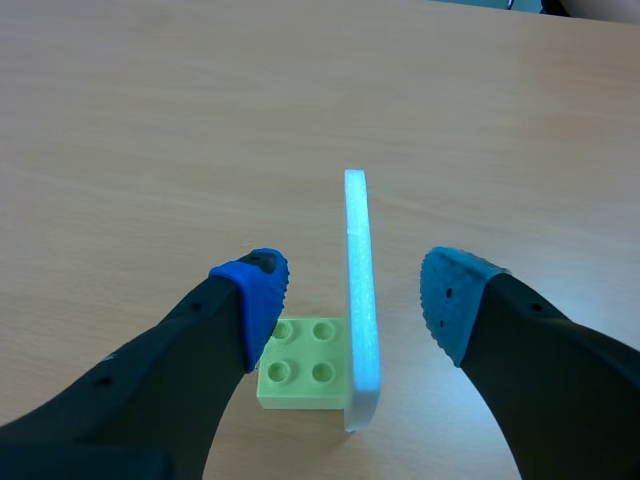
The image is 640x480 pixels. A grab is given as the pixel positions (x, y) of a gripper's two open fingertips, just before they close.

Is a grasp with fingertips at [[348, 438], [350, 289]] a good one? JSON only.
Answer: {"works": false, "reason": "finger_hits_object"}

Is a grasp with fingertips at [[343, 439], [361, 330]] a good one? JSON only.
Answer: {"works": false, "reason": "finger_hits_object"}

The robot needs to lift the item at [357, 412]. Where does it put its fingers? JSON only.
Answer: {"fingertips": [[299, 316], [396, 314]]}

